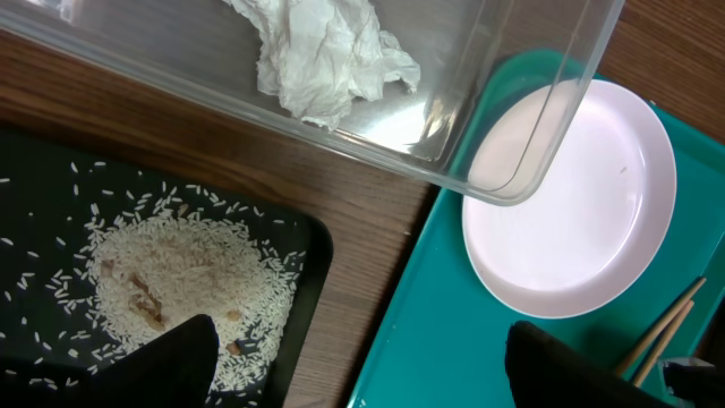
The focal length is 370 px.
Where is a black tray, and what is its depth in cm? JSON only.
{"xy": [23, 228], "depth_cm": 22.7}
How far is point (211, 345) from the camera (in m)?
0.09
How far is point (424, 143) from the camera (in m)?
0.27
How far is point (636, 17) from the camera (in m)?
0.29
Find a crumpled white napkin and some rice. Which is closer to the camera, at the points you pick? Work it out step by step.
Crumpled white napkin: pixel (330, 57), depth ≈ 21.0 cm
Rice: pixel (194, 278), depth ≈ 25.2 cm
Compare the depths: 21.0 < 25.2
Closer: crumpled white napkin
